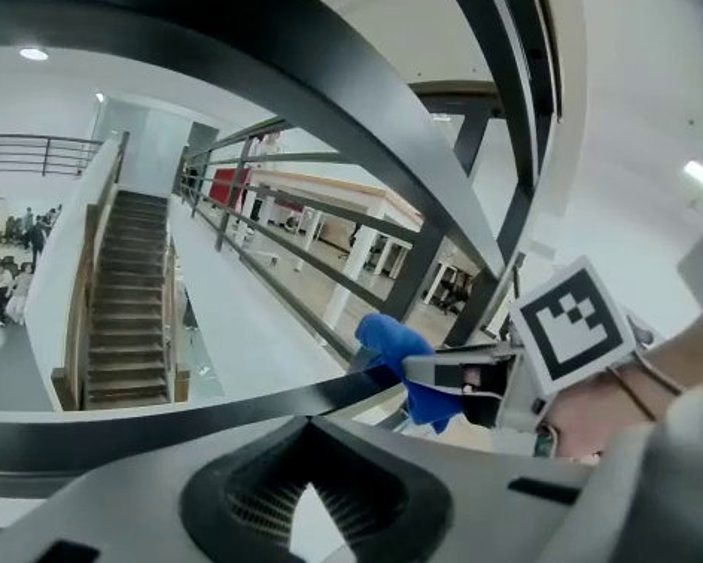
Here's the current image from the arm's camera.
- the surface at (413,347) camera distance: 25 centimetres
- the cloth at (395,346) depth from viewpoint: 25 centimetres
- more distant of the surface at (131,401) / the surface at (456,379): The surface at (131,401)
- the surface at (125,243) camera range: 283 centimetres
